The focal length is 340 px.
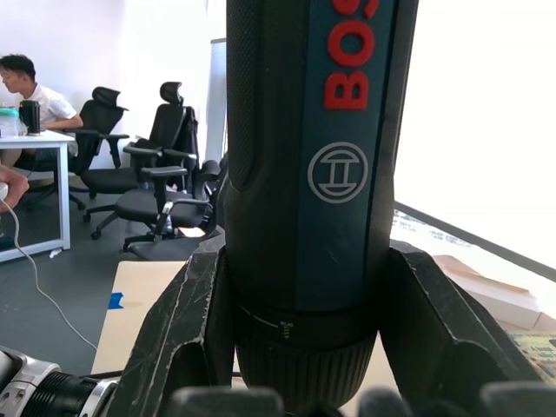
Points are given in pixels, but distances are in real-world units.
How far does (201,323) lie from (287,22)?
5.4 centimetres

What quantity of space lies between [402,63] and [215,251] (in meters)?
0.055

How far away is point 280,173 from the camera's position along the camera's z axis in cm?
6.3

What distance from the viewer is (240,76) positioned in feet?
0.205

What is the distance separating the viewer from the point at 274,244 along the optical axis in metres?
0.068

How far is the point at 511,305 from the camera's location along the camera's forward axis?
0.616 m

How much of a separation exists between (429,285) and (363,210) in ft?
0.065

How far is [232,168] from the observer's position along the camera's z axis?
6.9 cm

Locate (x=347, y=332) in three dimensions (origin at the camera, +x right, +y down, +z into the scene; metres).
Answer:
(0.016, 0.029, 0.077)

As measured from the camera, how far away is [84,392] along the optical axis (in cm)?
28.6

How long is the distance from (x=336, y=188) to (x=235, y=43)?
0.032 metres

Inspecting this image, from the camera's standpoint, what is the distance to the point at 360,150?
6.3cm

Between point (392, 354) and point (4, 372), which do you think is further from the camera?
point (4, 372)

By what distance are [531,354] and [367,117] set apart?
60.3cm

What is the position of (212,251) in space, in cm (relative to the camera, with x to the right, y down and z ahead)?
(-1.5, 1.1, 7.9)

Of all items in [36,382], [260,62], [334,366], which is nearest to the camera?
[260,62]

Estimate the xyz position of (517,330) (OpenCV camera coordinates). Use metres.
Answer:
(0.391, 0.207, 0.552)

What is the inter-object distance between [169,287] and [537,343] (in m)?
0.654

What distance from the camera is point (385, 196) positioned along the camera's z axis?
6.8 cm

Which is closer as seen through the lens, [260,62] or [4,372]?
[260,62]

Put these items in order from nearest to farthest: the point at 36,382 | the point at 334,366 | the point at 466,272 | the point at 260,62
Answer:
the point at 260,62, the point at 334,366, the point at 36,382, the point at 466,272

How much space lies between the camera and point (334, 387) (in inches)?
3.27

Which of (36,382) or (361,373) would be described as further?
(36,382)
